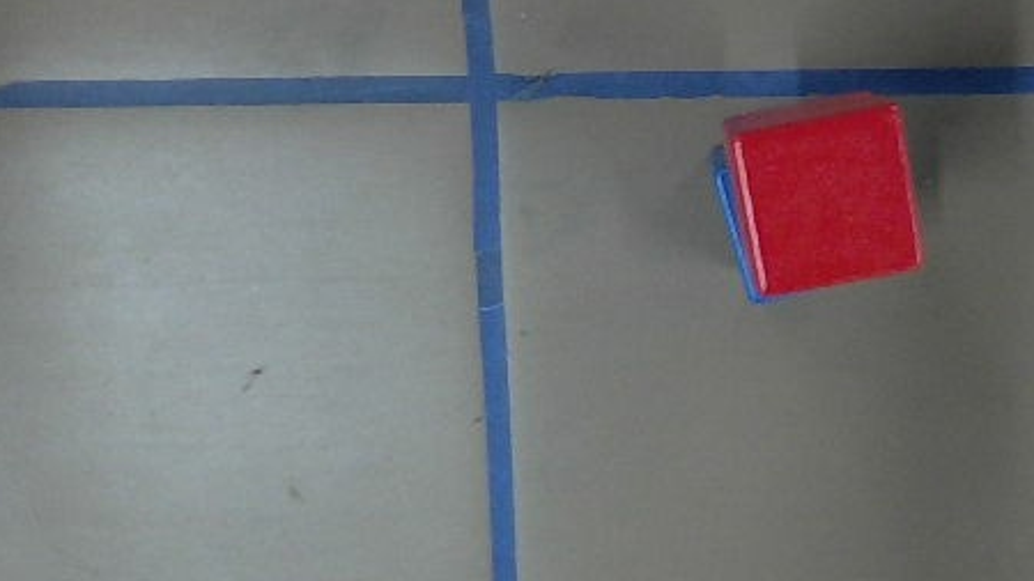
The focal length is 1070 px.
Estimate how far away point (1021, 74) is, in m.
0.393
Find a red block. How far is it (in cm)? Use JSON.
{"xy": [821, 168], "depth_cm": 30.4}
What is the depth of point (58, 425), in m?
0.424
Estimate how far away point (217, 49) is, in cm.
39.2
